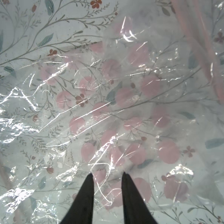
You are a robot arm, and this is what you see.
The zip-top bag at (110, 108) vs point (73, 213): is the first one nearer the camera? Write 1 for yes and 0 for no. 0
For this image, determine the depth of point (61, 63). [mm] Roughly 183 mm
Looking at this photo, what's the depth of point (66, 110)? [mm] Roughly 188 mm
Can you estimate how far the zip-top bag at (110, 108) is from point (66, 110)? [mm] Roughly 67 mm
From the camera, how far is point (2, 129)? [mm] Roughly 202 mm
What distance is there between point (2, 129) and point (73, 213)? [mm] Roughly 213 mm
